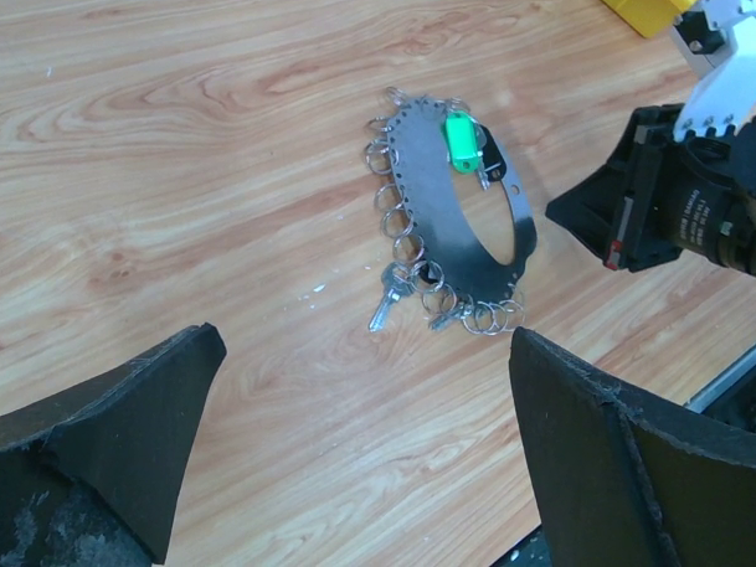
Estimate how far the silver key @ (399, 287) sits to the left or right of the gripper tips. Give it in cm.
right by 2.6
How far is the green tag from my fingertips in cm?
29.6
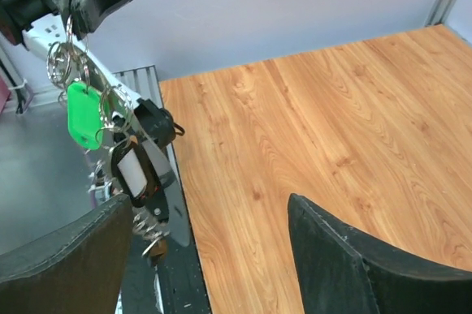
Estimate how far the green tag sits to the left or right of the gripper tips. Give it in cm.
left by 5.7
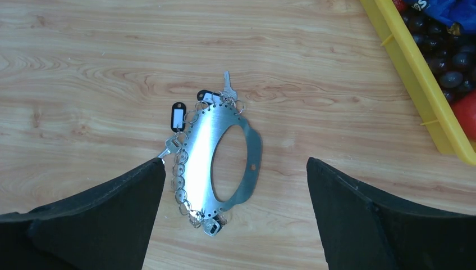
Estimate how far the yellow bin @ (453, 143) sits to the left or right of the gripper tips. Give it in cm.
right by 25.5
